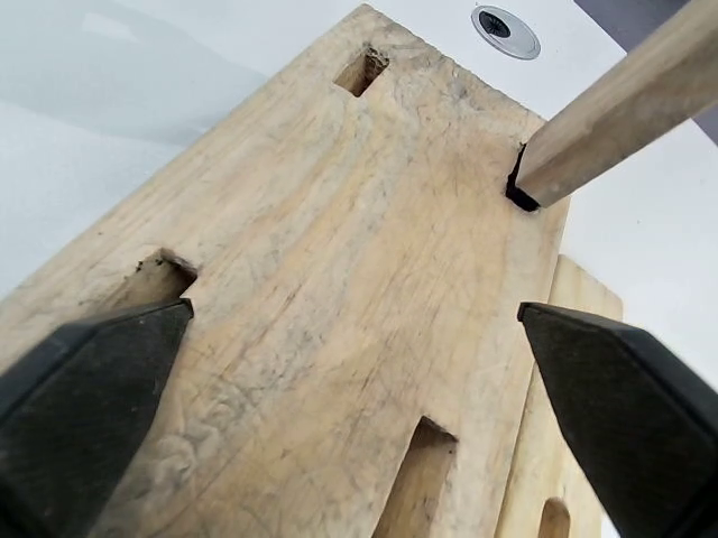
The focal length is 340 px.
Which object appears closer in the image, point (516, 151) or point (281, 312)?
point (281, 312)

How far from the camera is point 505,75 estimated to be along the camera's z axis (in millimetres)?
233

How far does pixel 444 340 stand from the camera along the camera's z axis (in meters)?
0.108

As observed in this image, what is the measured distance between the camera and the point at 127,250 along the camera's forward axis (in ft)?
0.308

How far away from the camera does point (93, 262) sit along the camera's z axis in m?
0.091

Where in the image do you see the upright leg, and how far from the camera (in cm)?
(628,101), 10.0 cm

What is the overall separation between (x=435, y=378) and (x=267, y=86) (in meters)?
0.122

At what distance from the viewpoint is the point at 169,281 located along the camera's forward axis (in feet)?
0.336

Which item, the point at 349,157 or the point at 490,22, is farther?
the point at 490,22

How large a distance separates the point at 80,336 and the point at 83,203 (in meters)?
0.082

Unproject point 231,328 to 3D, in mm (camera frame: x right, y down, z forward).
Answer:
(-35, 11, 94)

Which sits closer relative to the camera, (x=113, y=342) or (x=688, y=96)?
(x=113, y=342)

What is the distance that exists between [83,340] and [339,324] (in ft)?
0.194

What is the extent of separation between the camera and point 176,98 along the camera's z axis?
151mm

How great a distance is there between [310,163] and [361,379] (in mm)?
76

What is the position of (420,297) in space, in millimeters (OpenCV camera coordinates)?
(21, 3, 112)

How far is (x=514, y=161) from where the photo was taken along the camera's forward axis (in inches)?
5.86

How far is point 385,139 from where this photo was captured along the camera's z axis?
0.134 m
